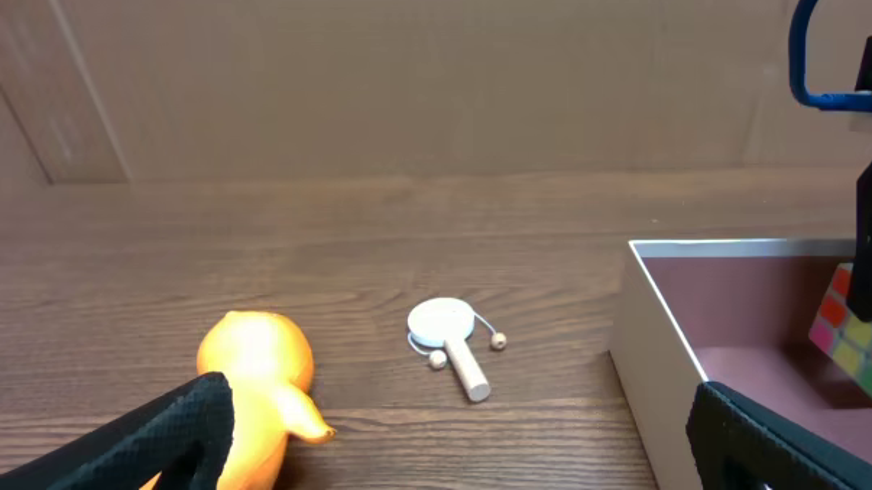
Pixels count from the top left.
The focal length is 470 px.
Right or left — which way should the gripper go to back away from the orange toy?
right

right or left: where does the orange toy have to go to get to the wooden handle?
right

Moving the gripper 7 cm ahead, are its fingertips carried past the wooden handle? (Y/N)
N

